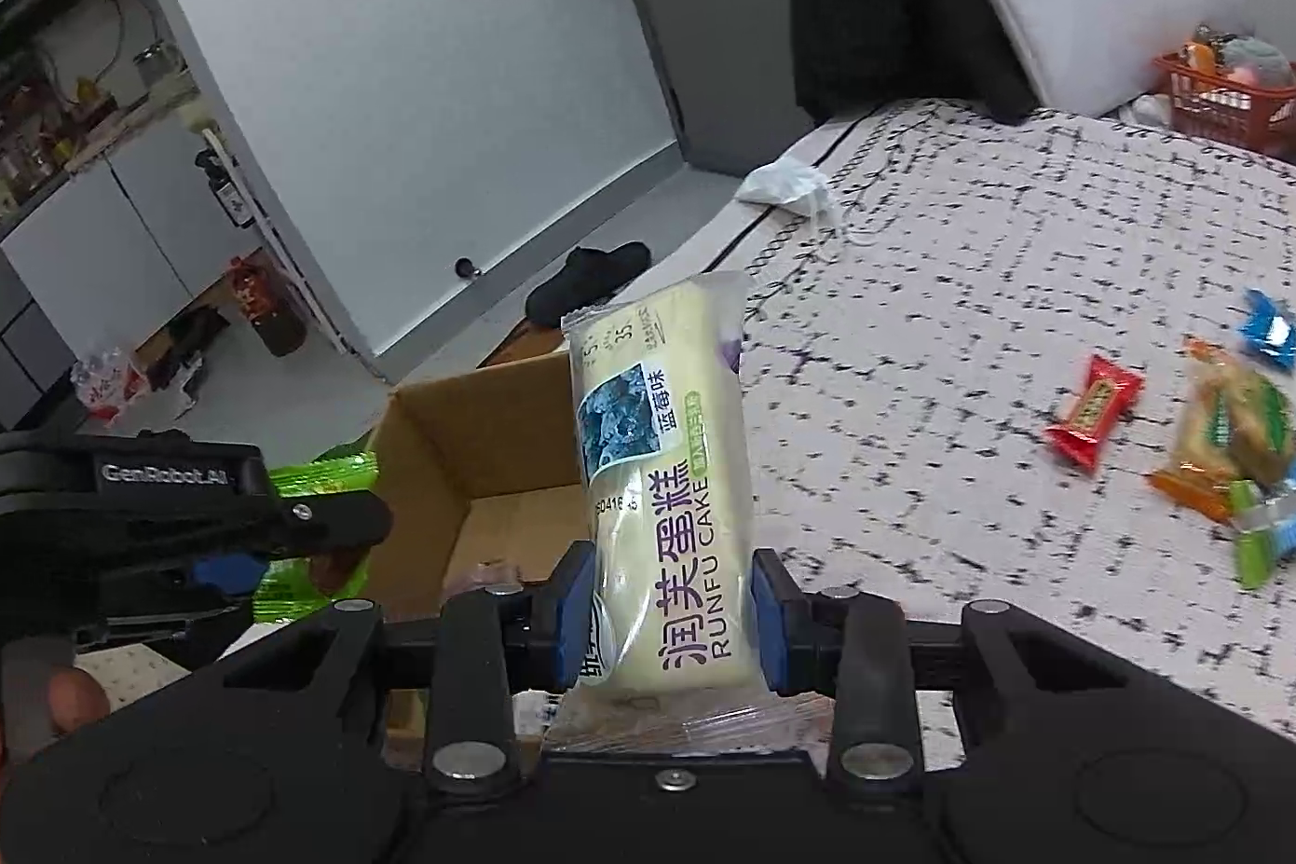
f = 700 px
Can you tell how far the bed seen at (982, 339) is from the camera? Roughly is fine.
0.40 m.
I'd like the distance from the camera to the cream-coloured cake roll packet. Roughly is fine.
0.15 m.
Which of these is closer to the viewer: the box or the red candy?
The red candy.
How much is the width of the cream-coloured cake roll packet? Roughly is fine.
0.04 m.
